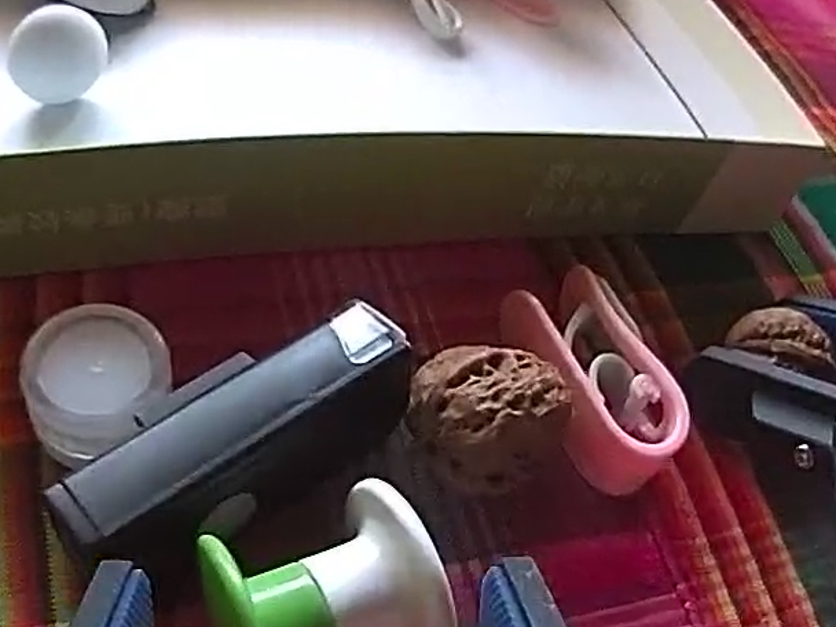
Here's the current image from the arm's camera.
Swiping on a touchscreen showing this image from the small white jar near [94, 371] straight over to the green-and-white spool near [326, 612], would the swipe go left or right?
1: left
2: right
2
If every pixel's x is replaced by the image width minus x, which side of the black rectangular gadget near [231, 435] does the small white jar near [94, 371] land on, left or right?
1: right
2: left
1
